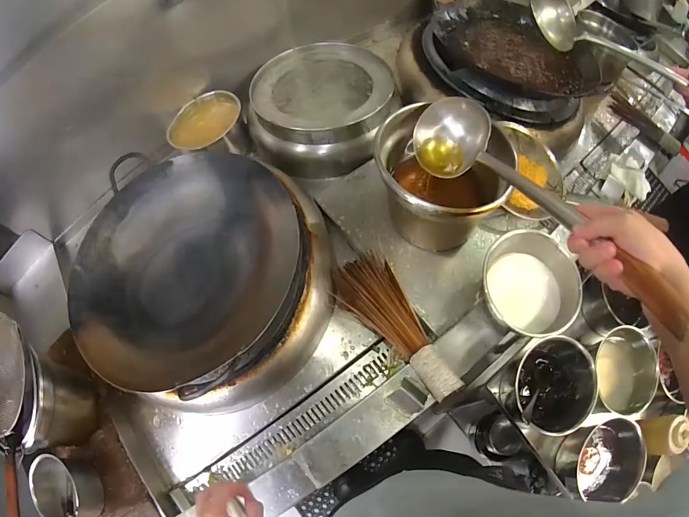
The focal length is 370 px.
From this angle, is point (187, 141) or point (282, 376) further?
point (187, 141)

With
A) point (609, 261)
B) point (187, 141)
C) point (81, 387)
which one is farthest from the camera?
point (187, 141)

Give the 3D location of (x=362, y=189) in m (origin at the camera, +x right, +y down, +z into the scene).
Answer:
(0.039, -0.146, 0.784)

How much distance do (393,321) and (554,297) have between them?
0.30m

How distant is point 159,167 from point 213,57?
364 mm

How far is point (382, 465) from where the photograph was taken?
46.10 inches

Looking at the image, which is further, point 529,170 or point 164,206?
point 529,170

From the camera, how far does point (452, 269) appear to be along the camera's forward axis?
2.277 feet

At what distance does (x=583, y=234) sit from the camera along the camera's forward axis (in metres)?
0.30

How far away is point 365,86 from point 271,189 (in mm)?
348

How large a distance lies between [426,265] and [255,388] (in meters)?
0.39

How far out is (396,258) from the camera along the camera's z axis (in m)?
0.71

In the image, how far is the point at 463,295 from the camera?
0.67m

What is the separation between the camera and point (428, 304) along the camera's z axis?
2.180ft

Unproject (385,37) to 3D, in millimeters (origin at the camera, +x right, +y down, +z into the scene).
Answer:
(138, -704, 1032)

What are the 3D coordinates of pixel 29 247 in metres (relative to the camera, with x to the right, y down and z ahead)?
(-0.888, -0.055, 0.782)

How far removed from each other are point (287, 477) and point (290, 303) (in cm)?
29.7

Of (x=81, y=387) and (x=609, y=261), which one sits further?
(x=81, y=387)

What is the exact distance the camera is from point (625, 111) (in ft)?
2.54

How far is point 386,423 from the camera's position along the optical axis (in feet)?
1.89

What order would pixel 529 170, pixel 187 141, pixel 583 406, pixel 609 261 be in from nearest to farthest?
pixel 609 261 < pixel 583 406 < pixel 529 170 < pixel 187 141

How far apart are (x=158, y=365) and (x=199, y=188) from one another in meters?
0.33

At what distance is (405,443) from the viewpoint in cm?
117.5
